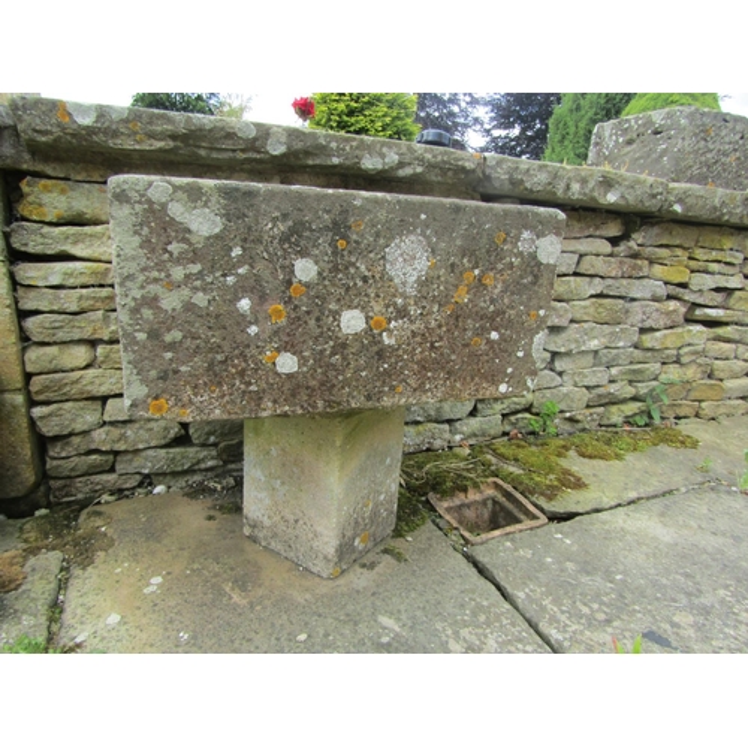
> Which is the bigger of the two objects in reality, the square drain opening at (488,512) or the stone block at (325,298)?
stone block
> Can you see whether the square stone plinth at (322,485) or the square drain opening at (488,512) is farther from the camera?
square drain opening
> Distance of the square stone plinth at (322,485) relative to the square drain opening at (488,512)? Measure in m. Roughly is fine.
0.52
